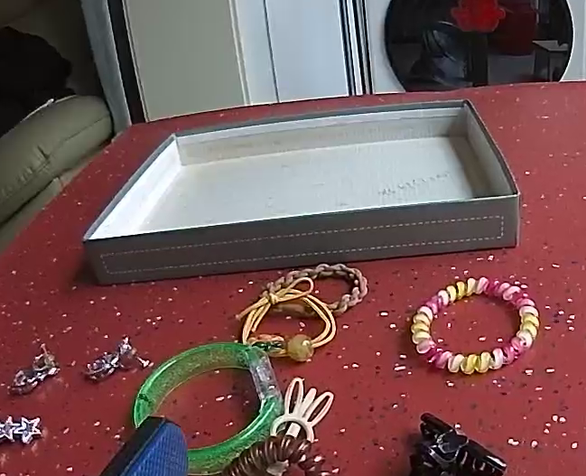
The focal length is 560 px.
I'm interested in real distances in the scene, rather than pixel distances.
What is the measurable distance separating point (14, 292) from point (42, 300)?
0.137 feet

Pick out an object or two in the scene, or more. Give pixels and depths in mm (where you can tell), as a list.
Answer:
- green bangle (204, 403)
- pink-yellow bead bracelet (475, 323)
- star hair clip (1, 432): 260 mm
- grey tray (299, 249): 348 mm

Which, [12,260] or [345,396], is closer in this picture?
[345,396]

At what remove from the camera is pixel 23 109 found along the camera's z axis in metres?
1.254

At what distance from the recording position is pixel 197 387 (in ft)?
0.907

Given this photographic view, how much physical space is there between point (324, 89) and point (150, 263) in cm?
121.9

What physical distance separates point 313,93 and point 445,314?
1300 millimetres

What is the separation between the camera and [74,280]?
403mm

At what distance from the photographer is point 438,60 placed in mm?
1369

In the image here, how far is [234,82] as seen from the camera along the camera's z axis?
1.212 meters

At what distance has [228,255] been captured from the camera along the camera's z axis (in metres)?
0.356

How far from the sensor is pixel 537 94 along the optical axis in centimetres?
59.2

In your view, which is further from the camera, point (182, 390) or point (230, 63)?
point (230, 63)

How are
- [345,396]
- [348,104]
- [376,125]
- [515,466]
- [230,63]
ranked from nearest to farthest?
[515,466] → [345,396] → [376,125] → [348,104] → [230,63]

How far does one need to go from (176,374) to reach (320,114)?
1.044 feet

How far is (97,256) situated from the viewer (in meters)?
0.372

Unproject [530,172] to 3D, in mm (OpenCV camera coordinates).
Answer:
(189, -54, 417)

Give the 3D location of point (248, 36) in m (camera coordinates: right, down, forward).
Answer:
(-0.119, -0.469, 1.249)
